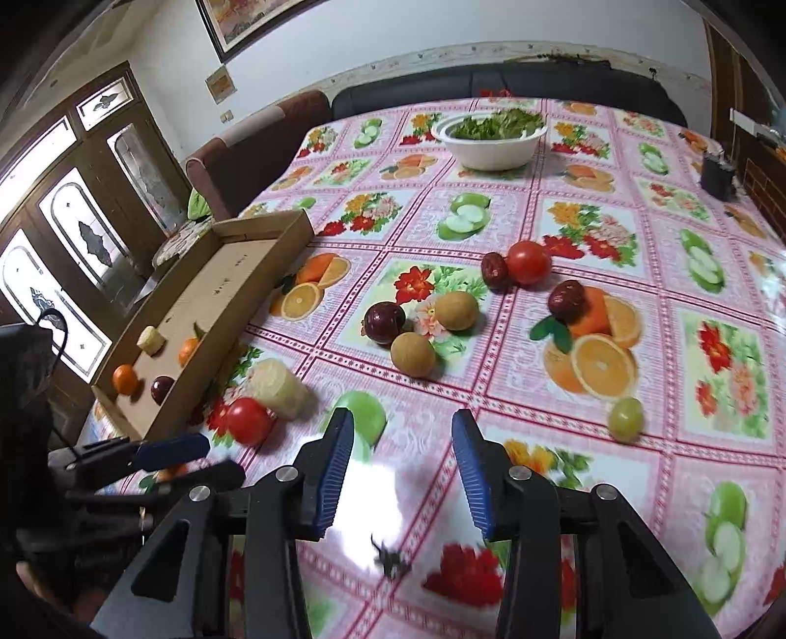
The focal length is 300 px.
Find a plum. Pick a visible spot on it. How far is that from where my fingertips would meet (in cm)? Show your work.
Where the fingertips would meet: pixel (403, 421), depth: about 12.9 cm
Plum: pixel (383, 321), depth: about 19.5 cm
Forward = object depth - fingertip depth = 19.5 - 12.9 = 6.6 cm
Right of the fingertips: about -1.2 cm
Down from the fingertips: about -4.7 cm
Total distance = sqrt(forward^2 + right^2 + down^2) = sqrt(6.6^2 + (-1.2)^2 + (-4.7)^2) = 8.2 cm
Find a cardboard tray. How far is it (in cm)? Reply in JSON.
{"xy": [236, 325], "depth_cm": 24.6}
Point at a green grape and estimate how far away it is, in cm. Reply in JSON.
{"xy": [625, 418], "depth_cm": 11.7}
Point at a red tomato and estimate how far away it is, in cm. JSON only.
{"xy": [249, 420], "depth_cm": 16.8}
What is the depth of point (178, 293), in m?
0.342
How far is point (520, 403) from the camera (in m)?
0.157
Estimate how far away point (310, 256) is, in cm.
30.7
